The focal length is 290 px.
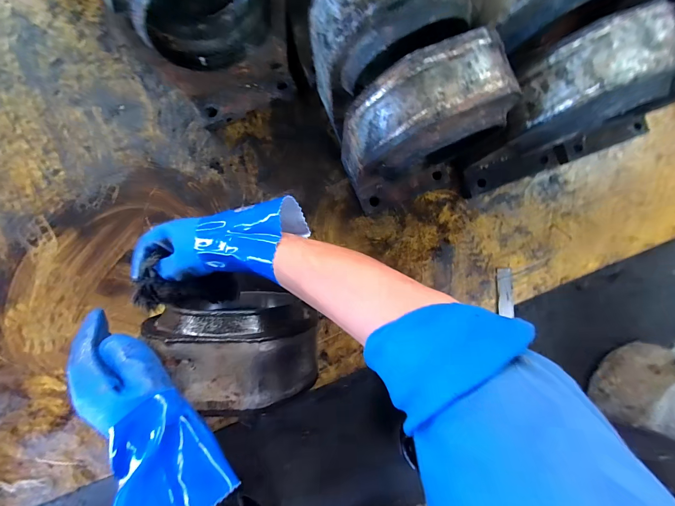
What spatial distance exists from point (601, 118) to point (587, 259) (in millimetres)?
451

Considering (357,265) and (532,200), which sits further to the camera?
(532,200)

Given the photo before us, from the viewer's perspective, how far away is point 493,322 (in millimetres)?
200

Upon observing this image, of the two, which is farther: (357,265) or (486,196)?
(486,196)

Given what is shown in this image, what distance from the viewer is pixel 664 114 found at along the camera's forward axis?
70.4cm

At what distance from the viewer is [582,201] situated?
715mm

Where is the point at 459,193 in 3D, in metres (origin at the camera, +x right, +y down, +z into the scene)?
(0.274, -0.133, 0.660)

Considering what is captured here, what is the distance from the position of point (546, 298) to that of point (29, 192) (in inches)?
45.55

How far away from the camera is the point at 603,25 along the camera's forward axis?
34.7cm

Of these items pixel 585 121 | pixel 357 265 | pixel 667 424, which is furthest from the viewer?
pixel 667 424

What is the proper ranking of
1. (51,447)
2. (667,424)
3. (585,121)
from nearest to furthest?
(585,121) < (667,424) < (51,447)

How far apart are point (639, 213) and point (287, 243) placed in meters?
0.897

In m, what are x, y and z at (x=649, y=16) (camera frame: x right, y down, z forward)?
(0.374, -0.284, 0.353)

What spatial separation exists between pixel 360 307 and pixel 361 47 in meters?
0.331

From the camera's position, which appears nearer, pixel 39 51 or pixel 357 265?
pixel 357 265

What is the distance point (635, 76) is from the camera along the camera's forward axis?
34.8cm

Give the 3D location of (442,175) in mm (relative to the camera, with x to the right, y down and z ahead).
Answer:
(223, -165, 626)

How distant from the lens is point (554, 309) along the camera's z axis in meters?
0.707

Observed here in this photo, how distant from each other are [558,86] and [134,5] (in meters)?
0.535

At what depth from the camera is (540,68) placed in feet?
1.266

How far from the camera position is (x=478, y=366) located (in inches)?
7.12

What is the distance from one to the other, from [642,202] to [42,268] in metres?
1.367

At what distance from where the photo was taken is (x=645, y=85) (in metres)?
0.352
